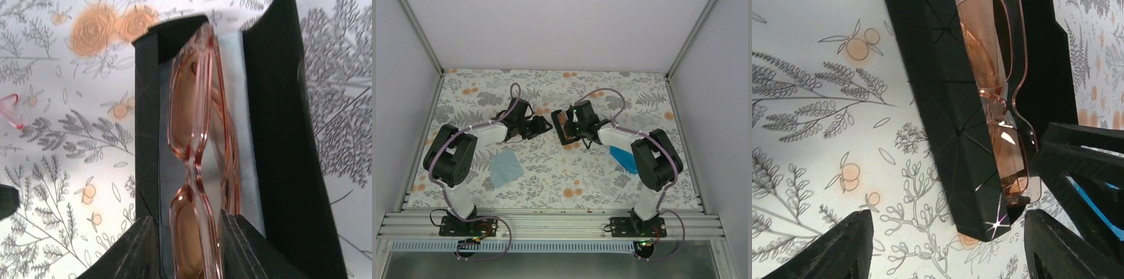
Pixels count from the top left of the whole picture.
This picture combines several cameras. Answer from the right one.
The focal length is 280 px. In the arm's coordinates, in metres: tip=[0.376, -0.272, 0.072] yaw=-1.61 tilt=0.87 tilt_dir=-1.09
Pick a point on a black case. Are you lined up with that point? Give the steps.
Black case: at (946, 100)
Spot straight below the gripper: (860, 190)
Offset right in the image ≈ 0.037 m
Offset up in the image ≈ 0.045 m
Image right, in the arm's axes = (cos(yaw), sin(yaw)) = (cos(-1.61), sin(-1.61)) = (-0.039, -0.999)
Image up, in the arm's axes = (-sin(yaw), cos(yaw)) = (0.999, -0.039)
Move = offset right × image right + offset up × image up = 0.037 × (-0.039, -0.999) + 0.045 × (0.999, -0.039) = (0.044, -0.039) m
New position = tip + move = (0.376, -0.272) + (0.044, -0.039) = (0.420, -0.311) m
Distance to move = √(0.044² + (-0.039)²) = 0.059 m
Lined up (within 0.02 m)? 0.059 ≥ 0.02, so no
